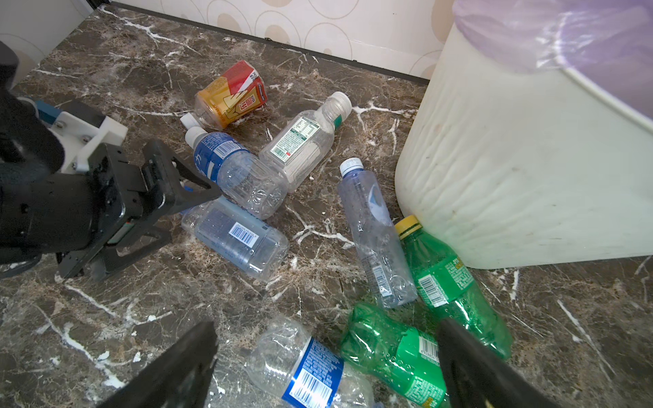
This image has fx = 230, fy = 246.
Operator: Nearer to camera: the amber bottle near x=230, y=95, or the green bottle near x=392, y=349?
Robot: the green bottle
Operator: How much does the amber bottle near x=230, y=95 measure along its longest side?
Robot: around 12.2 centimetres
